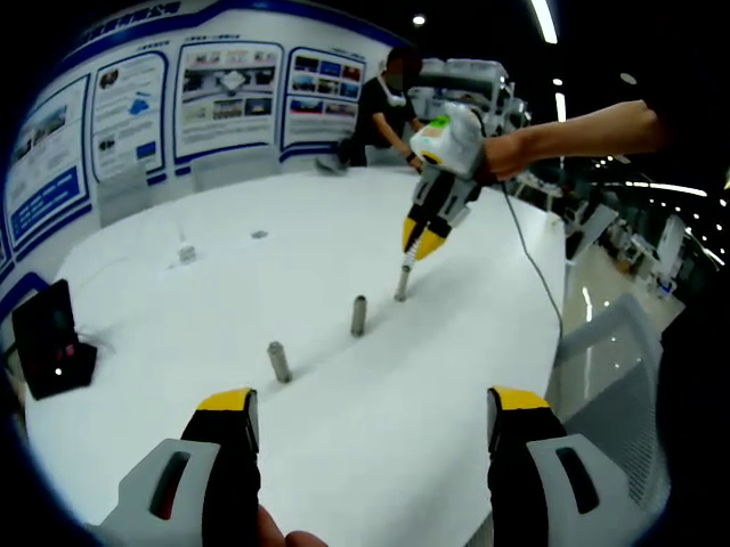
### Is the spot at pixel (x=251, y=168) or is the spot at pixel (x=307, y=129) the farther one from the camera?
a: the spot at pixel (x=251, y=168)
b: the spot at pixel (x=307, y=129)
b

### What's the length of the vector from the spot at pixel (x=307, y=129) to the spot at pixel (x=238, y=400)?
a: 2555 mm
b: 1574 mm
a

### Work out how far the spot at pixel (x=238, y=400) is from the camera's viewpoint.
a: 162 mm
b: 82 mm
b

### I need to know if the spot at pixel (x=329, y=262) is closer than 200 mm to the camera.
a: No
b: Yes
a

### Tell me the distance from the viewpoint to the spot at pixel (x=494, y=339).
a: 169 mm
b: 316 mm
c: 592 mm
b

